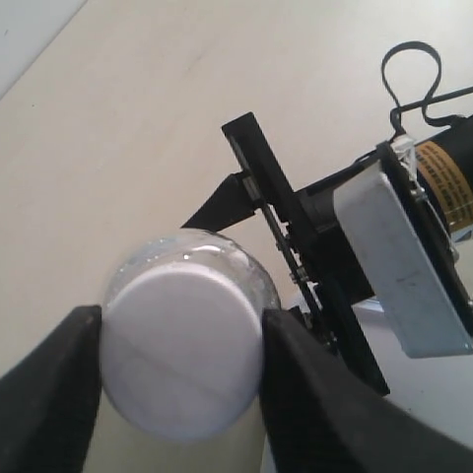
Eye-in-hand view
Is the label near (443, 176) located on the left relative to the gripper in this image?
no

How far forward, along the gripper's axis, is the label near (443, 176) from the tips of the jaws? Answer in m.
0.118 meters

